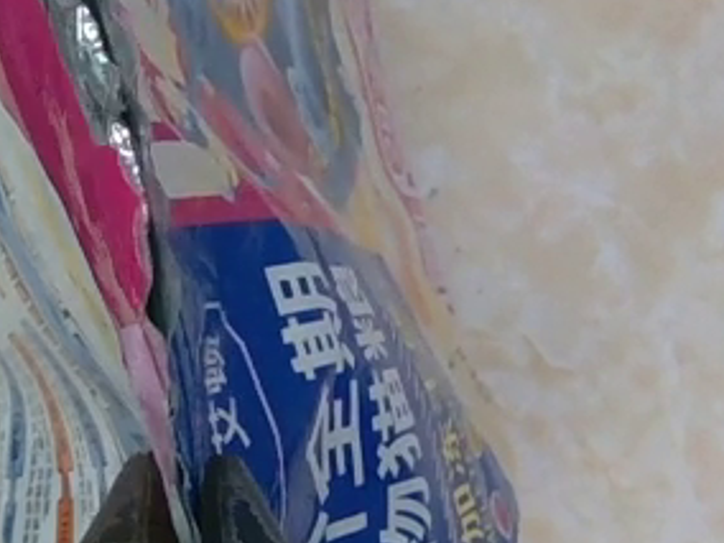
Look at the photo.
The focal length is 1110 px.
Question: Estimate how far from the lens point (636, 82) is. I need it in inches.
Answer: Roughly 20.0 inches.

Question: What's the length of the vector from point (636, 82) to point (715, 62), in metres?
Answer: Roughly 0.041 metres.

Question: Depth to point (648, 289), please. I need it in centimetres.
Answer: Roughly 49.3 centimetres.

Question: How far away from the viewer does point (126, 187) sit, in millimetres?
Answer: Roughly 128 millimetres.

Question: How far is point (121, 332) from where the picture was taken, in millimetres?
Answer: Roughly 126 millimetres.

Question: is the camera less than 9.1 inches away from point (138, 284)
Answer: Yes.

